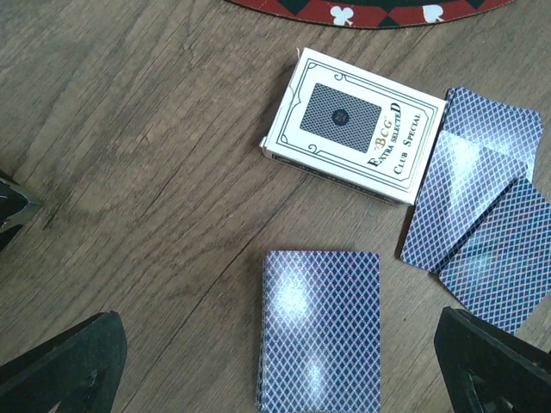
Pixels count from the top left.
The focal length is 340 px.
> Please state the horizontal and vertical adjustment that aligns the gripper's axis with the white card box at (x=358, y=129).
right: 4.4 centimeters, then up: 3.3 centimeters
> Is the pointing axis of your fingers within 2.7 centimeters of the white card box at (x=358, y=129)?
no
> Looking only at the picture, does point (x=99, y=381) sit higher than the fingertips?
no
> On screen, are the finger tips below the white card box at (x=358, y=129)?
yes
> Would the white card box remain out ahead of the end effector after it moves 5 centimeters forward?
yes
